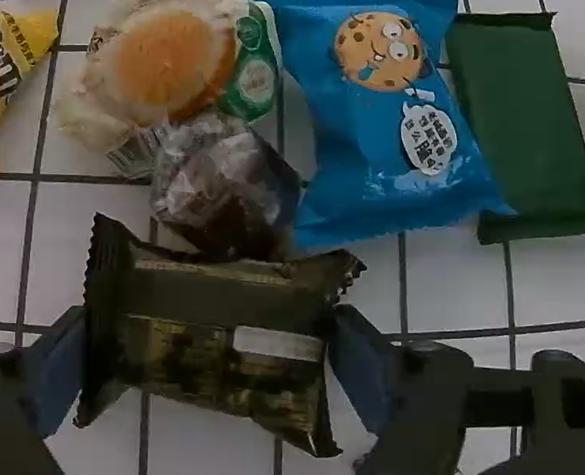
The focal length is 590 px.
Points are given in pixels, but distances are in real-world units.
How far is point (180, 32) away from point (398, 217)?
7.8cm

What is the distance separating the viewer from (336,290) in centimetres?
13.9

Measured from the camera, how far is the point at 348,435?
0.16 meters

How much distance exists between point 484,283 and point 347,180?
61mm

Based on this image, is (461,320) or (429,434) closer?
(429,434)

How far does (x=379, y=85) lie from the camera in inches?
6.08

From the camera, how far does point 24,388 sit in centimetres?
8.7

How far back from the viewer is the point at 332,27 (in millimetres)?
159

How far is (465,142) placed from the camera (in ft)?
0.53

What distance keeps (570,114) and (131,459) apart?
183 mm

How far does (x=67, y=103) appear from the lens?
0.15 metres

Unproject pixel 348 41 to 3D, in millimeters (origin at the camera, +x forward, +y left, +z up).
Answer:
(156, -16, 53)

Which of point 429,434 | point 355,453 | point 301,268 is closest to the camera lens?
point 429,434

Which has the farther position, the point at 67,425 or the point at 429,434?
the point at 67,425

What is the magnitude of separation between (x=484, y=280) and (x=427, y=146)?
5.2cm

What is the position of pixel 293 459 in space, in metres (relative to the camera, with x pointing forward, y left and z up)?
(0.161, -0.002, -0.063)

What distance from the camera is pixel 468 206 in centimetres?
16.7

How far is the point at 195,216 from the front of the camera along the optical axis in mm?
146

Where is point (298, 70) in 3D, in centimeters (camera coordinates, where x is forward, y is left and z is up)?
(16.4, -0.2, 4.7)

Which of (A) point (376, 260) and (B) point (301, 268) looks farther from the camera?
(A) point (376, 260)

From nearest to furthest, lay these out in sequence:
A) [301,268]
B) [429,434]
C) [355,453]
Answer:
[429,434]
[301,268]
[355,453]

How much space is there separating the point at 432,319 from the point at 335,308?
0.173 feet

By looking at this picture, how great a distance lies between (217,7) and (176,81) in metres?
0.03
